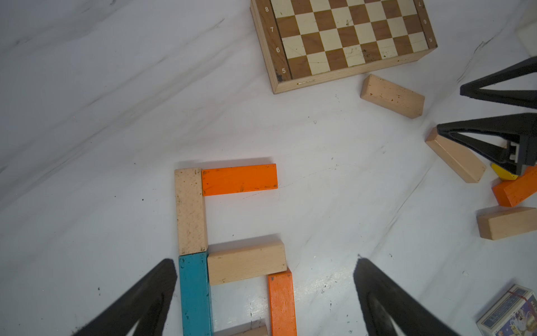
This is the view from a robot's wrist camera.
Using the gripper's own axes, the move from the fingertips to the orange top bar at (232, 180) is 1.6 inches to the left, 1.1 inches down and 5.1 inches forward.
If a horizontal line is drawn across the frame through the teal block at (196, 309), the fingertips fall above it.
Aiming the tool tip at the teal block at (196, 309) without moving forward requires 2.9 inches to the left and 5.3 inches down.
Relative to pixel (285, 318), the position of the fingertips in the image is higher.
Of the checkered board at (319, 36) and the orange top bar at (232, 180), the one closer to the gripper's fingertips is the orange top bar.
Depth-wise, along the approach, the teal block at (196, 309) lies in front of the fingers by 2.1 inches.
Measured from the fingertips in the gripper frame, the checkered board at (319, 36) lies 2.7 inches to the right, 4.5 inches up and 8.7 inches forward.
